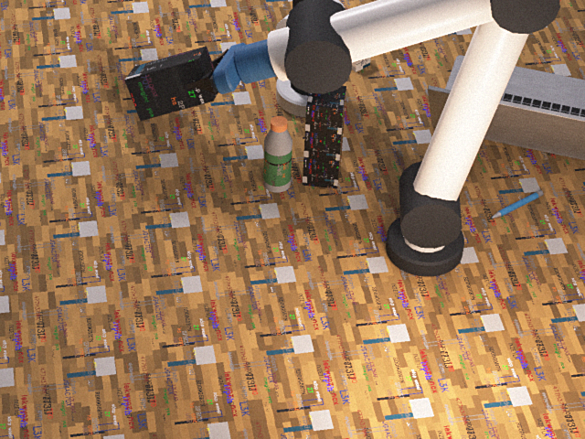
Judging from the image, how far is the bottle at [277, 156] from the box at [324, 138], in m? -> 0.09m
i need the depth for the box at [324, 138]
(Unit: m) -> 2.76m
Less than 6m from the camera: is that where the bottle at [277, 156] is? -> Yes
